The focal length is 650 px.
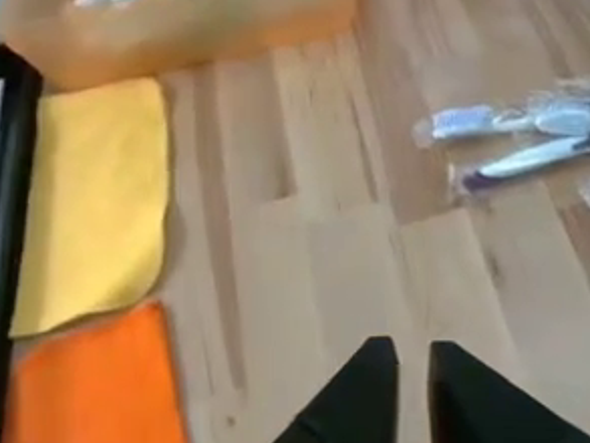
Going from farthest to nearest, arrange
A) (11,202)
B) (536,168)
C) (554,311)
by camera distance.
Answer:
(11,202), (536,168), (554,311)

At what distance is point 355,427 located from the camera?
7.2 centimetres

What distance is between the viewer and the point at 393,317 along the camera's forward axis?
335 mm

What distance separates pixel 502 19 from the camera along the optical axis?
0.43 m

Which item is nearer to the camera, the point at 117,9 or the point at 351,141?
the point at 351,141

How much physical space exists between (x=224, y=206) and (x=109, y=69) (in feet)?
0.54

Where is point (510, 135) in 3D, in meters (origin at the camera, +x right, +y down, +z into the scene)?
(0.127, -0.050, 0.377)

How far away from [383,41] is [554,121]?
0.15 meters

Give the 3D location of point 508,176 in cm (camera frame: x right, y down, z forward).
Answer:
(12.1, -2.6, 36.1)

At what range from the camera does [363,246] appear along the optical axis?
36.6cm

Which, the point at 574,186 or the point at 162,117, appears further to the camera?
the point at 162,117

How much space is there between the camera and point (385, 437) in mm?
71

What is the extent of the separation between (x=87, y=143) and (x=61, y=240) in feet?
0.27

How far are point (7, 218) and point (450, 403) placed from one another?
1.382 ft

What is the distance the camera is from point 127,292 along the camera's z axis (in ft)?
1.30

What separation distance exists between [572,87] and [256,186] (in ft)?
0.66

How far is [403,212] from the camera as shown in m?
0.37

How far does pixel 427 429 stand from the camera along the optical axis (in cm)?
29.5

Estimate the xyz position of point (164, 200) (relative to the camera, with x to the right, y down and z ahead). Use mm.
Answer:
(-83, -13, 433)

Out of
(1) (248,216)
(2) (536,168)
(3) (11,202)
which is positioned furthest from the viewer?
(3) (11,202)

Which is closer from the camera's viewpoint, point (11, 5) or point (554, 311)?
point (554, 311)

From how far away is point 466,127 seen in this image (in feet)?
1.27

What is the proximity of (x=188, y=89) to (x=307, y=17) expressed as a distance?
101 millimetres
